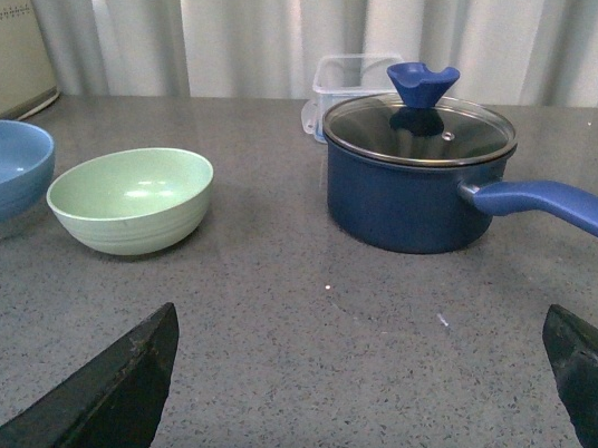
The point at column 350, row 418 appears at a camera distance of 250 mm.
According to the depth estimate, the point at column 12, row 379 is 280 mm from the camera.
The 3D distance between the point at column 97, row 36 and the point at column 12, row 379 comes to 654 mm.
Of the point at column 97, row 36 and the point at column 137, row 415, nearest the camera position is the point at column 137, row 415.
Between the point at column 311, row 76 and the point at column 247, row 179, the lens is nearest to the point at column 247, row 179.
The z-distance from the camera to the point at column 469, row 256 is 374 mm.
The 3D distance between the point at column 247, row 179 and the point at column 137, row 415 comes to 434 mm.
